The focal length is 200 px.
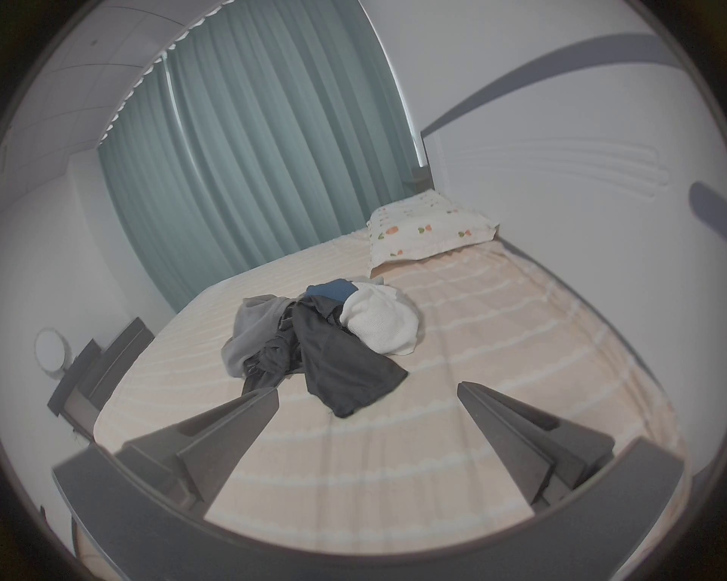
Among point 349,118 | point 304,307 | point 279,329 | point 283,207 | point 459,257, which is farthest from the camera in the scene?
point 283,207

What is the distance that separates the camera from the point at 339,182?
132.0 centimetres

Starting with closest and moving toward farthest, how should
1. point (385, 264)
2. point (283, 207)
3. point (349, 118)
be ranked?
point (385, 264)
point (349, 118)
point (283, 207)

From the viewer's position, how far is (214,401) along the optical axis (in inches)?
14.90

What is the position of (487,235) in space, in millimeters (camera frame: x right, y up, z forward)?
(382, 172, 532)

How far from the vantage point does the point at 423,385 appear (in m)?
0.29

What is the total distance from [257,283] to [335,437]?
0.97 meters

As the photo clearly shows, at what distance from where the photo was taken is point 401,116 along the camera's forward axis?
3.466 feet

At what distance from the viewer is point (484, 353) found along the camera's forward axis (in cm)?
29.0

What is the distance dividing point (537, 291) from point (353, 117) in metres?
1.48

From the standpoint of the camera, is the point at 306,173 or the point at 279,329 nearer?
the point at 279,329

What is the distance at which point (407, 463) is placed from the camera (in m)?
0.20

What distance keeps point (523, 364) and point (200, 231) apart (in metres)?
2.28

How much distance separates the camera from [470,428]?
0.674 ft

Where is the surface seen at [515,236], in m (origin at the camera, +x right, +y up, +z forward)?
(0.407, 0.144, 0.432)

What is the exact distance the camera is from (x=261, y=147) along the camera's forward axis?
1.15 metres

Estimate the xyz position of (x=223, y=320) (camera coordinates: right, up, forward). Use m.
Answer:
(-0.617, -0.131, 0.748)

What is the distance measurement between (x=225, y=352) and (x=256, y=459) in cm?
25.6

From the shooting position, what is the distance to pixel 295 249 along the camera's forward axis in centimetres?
159.8

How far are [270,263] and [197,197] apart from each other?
1039mm

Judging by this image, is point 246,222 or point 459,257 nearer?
point 459,257

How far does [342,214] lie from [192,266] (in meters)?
1.71
